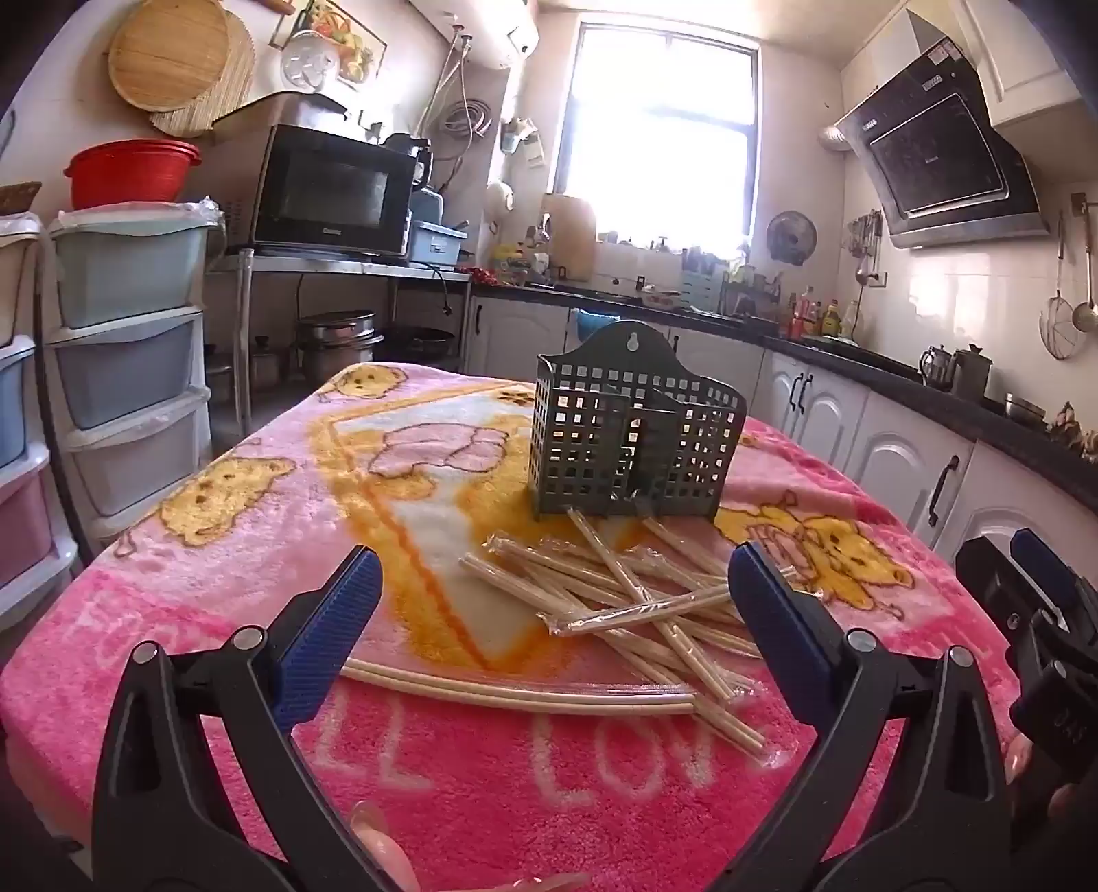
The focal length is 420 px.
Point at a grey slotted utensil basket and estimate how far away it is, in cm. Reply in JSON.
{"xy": [626, 425], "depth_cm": 32.4}
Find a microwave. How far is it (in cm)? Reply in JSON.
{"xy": [295, 178], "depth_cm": 61.8}
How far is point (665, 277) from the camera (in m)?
2.050
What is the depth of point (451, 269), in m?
1.609
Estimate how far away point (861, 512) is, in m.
0.408
